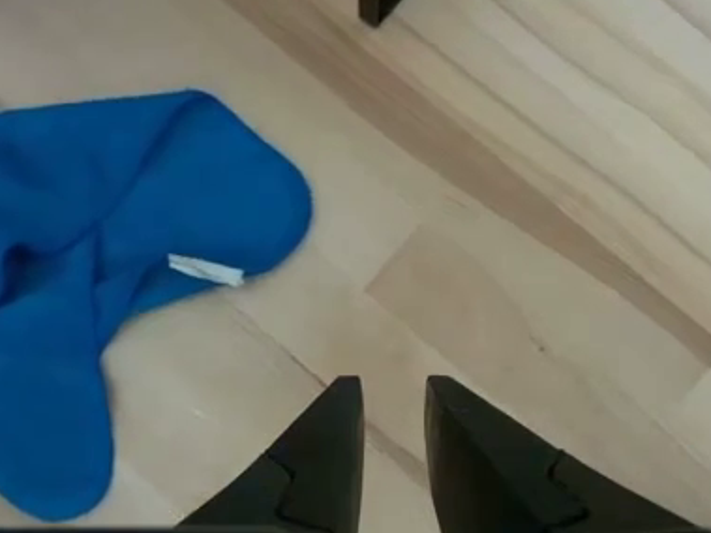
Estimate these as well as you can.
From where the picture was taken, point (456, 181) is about 301 millimetres away.
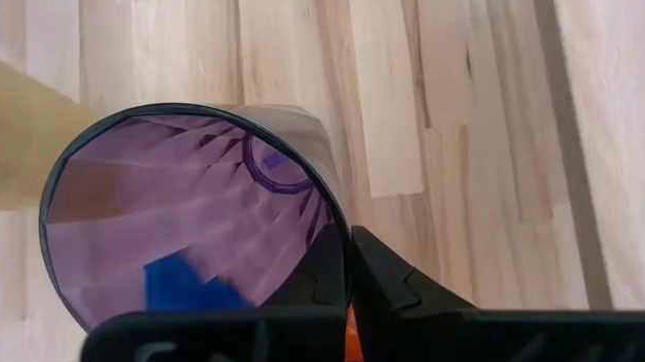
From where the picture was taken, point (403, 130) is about 269 millimetres away.
